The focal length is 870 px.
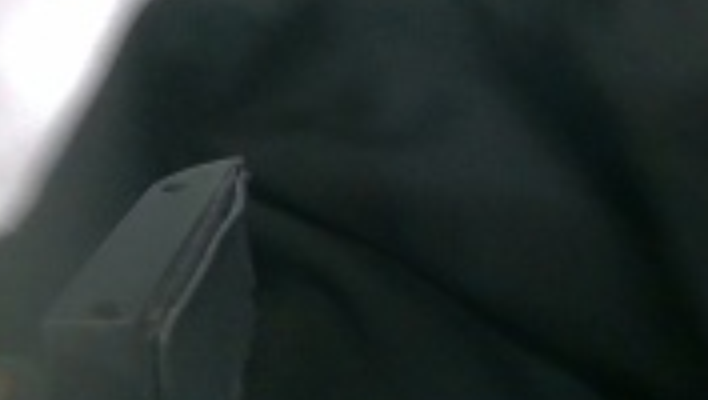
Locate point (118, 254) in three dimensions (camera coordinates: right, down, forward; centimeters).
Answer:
(-2.1, 0.5, 7.9)

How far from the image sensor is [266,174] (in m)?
0.190

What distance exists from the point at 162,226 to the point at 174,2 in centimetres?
15.5

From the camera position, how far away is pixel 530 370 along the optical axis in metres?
0.156

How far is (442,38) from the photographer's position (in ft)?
0.680

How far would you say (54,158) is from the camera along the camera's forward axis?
0.207 m

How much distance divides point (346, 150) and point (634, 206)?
0.062m

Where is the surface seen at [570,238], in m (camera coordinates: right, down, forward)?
(0.043, 0.007, 0.168)

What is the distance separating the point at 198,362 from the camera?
7.7 cm

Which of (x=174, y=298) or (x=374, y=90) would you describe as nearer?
(x=174, y=298)

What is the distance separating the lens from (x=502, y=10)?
0.695ft

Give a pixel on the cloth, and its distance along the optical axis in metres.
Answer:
(530, 134), 0.187 metres

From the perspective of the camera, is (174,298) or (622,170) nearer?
(174,298)

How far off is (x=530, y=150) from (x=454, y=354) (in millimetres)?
49

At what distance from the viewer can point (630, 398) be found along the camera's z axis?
14.6 cm

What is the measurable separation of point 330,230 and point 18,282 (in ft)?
0.221

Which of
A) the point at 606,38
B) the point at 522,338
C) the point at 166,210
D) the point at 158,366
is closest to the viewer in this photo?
the point at 158,366

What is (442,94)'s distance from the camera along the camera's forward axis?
0.196 metres
